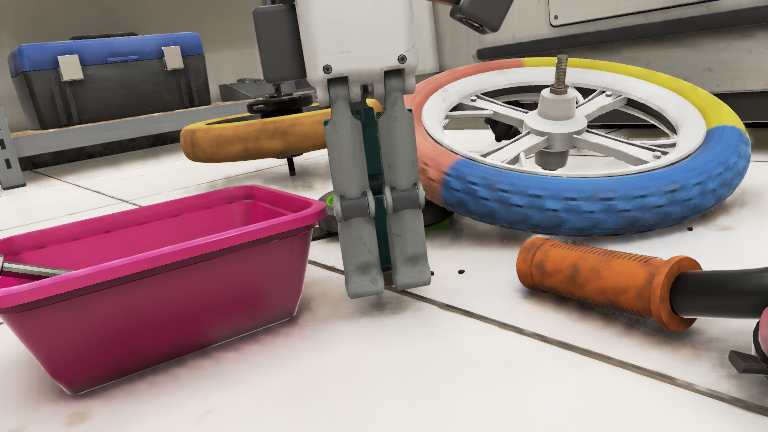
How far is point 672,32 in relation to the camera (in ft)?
1.87

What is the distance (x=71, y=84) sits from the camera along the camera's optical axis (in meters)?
1.26

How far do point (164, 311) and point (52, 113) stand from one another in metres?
1.17

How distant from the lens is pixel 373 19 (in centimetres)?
25.6

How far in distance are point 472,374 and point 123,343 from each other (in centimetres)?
16.4

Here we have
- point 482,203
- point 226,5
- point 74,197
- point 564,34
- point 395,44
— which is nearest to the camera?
point 395,44

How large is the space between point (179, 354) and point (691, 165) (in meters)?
0.34

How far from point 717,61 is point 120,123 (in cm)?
112.7

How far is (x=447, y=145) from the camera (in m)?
0.44

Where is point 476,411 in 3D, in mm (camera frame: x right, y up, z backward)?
(35, -74, -220)

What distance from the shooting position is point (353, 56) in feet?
0.85

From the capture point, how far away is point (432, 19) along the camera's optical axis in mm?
2304

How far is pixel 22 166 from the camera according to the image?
1486 millimetres

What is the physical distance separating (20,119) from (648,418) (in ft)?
5.47

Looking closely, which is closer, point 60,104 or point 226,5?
point 60,104

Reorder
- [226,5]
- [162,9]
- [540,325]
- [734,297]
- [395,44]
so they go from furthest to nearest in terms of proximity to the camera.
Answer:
1. [226,5]
2. [162,9]
3. [540,325]
4. [395,44]
5. [734,297]

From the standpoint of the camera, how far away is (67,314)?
253 millimetres

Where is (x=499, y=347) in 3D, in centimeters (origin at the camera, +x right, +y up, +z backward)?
(5.3, -6.0, -26.5)

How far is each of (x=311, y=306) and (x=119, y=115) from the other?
1.17 m

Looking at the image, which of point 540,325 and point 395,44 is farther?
point 540,325

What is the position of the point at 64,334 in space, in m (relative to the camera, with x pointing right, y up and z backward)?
(-0.141, -0.052, -0.256)

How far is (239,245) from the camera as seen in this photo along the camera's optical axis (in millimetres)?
285
